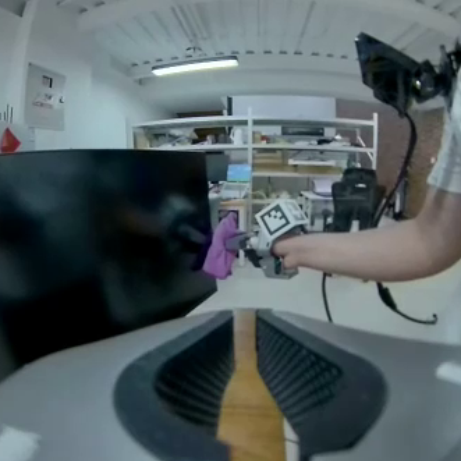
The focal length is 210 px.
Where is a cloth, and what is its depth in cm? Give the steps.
Position in the image: (220, 259)
Opposite edges: (214, 278), (234, 214)
Apparent span = √((234 − 214)² + (278 − 214)²) = 67 px
Real span ≈ 16.7 cm
Distance from the camera = focal length × real span / apparent span = 210 × 16.7 / 67 = 52.3 cm
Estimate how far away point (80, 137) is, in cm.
185.3
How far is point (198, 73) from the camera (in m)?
3.042
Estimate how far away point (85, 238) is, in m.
0.255
